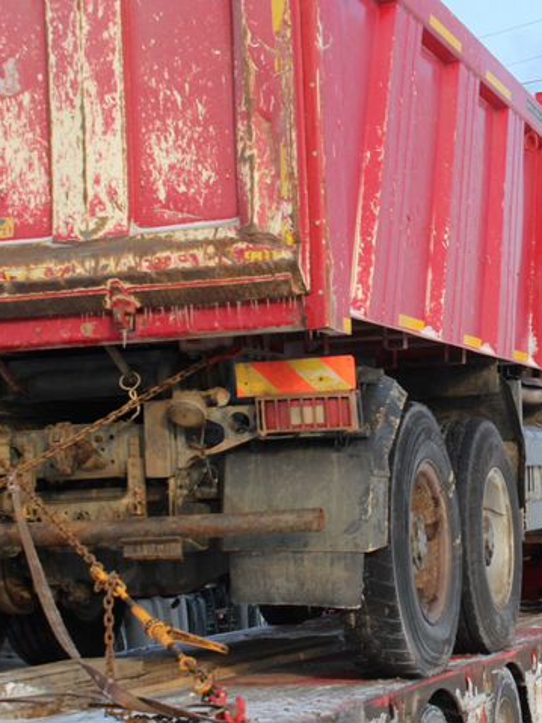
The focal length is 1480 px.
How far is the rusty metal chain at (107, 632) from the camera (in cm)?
503.5
